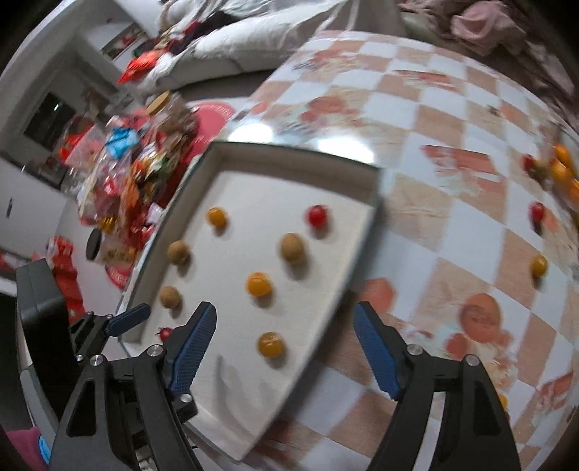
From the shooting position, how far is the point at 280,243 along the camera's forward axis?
0.609ft

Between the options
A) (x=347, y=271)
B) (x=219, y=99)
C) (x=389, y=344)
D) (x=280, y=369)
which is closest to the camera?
(x=389, y=344)

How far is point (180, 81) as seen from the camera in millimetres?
1408

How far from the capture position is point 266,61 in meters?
0.930

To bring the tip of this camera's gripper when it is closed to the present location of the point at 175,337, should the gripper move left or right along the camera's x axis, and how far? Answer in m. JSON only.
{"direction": "left", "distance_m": 0.048}

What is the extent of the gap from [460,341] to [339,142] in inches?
9.15

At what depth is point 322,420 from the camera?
0.492 feet

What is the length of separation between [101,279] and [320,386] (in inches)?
72.45

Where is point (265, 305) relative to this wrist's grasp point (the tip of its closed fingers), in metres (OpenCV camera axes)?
(-0.018, 0.016, 0.065)

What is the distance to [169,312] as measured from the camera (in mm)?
229

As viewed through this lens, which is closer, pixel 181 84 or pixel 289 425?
pixel 289 425

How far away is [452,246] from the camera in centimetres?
15.5

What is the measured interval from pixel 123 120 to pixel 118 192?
44.4 cm

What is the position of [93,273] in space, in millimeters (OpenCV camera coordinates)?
(-1623, 222, 1373)

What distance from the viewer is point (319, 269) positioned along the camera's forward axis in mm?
189

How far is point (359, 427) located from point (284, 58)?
4.423ft

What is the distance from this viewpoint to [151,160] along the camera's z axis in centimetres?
57.3

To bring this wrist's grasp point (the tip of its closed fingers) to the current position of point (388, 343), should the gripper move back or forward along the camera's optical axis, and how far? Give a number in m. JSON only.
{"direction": "back", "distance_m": 0.051}

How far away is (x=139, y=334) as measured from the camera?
0.235m

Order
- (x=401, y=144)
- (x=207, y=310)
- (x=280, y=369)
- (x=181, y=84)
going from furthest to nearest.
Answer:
1. (x=181, y=84)
2. (x=401, y=144)
3. (x=280, y=369)
4. (x=207, y=310)

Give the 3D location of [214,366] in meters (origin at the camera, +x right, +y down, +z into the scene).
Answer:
(-0.069, 0.118, 0.191)

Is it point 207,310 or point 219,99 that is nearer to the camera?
point 207,310

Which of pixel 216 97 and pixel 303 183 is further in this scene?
pixel 216 97

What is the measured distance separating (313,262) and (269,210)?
0.072 meters

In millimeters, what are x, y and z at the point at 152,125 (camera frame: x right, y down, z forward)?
(-448, -415, 579)

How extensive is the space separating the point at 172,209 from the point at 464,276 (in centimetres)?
30.9

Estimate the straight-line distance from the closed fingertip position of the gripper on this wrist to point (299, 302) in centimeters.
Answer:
5.9
